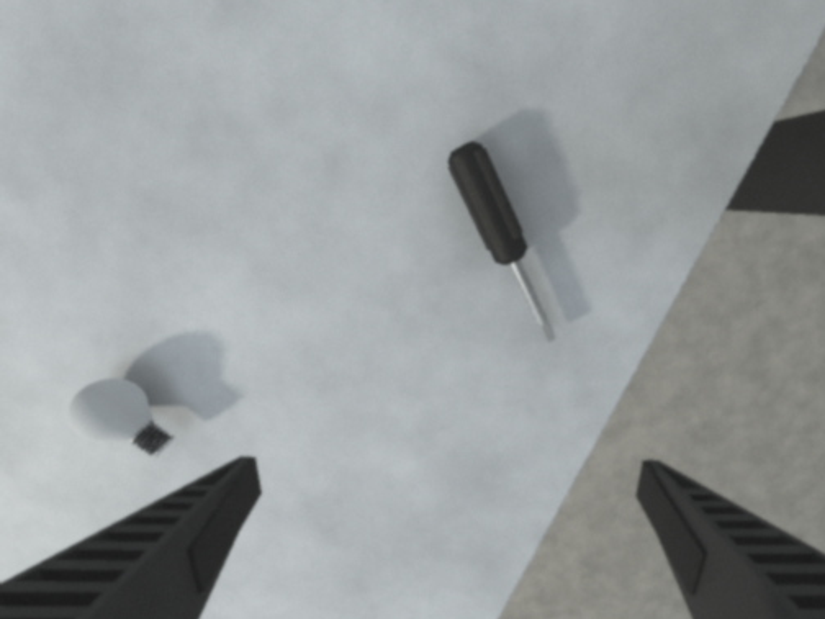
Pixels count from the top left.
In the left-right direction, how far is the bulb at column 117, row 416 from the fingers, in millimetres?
Something like 160 millimetres left.
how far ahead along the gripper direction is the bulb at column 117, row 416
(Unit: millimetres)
The bulb at column 117, row 416: 86 millimetres.
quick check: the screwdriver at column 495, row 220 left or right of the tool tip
Right, no doubt.
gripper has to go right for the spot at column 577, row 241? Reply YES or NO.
YES
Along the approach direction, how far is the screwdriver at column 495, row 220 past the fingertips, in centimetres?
10.0 centimetres ahead.
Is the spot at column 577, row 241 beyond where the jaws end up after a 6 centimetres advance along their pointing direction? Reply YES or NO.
YES
